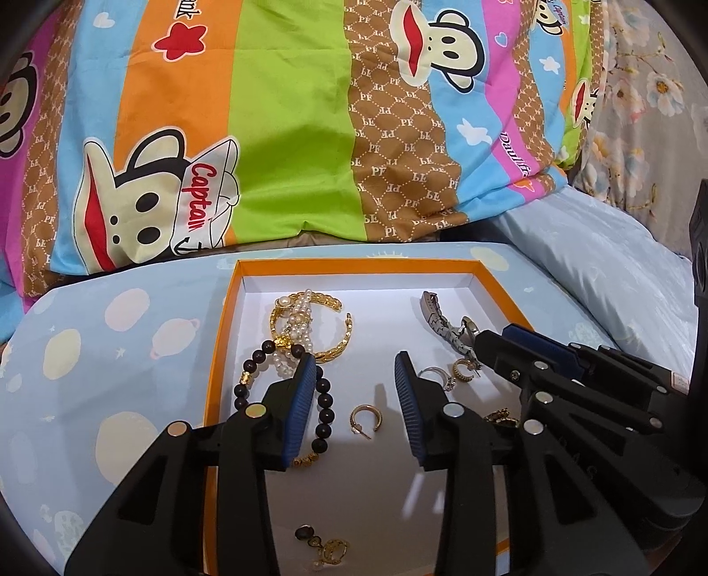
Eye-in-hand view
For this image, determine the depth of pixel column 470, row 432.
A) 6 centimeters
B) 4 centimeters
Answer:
A
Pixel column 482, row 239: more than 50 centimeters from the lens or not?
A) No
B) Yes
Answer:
A
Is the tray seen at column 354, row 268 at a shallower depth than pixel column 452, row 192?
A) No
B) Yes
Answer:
B
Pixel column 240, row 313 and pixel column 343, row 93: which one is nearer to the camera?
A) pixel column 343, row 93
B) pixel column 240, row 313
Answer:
B
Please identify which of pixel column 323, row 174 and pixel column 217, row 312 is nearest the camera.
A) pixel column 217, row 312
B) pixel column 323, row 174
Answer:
A
